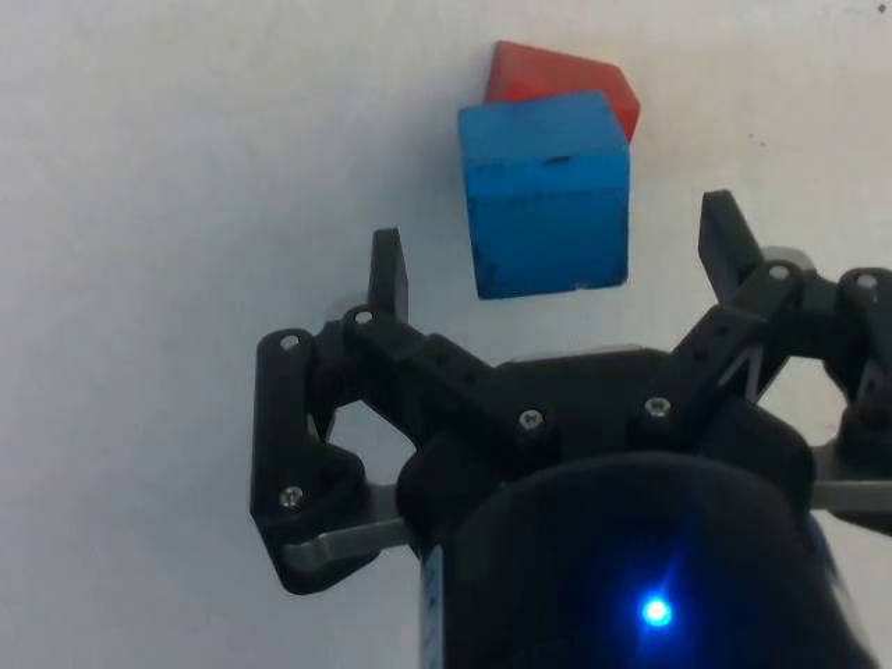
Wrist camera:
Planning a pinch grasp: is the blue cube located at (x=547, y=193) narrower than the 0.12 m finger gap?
yes
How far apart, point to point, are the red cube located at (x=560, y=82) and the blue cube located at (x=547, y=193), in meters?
0.066 m
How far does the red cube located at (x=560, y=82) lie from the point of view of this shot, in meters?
0.295 m
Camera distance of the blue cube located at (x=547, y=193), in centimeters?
24.8 cm
